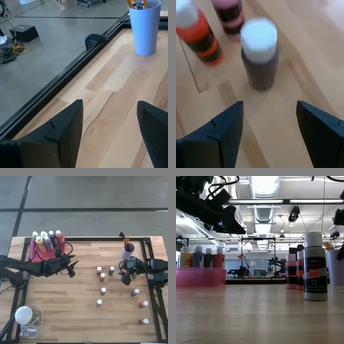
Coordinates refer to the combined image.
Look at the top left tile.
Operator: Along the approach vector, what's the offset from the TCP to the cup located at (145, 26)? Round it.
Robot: 0.32 metres.
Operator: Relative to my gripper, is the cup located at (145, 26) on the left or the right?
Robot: Right.
